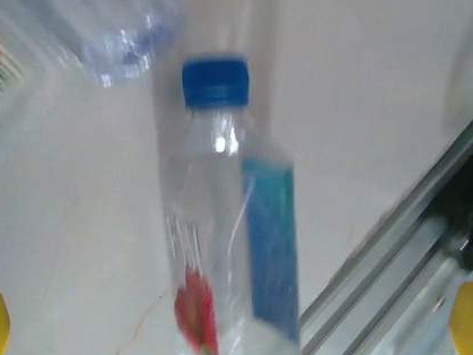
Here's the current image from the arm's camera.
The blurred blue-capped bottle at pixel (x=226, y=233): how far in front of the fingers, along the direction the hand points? about 88 mm
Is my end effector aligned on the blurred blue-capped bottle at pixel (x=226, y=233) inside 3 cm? no
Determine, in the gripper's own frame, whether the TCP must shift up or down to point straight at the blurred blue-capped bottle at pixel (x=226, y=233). down
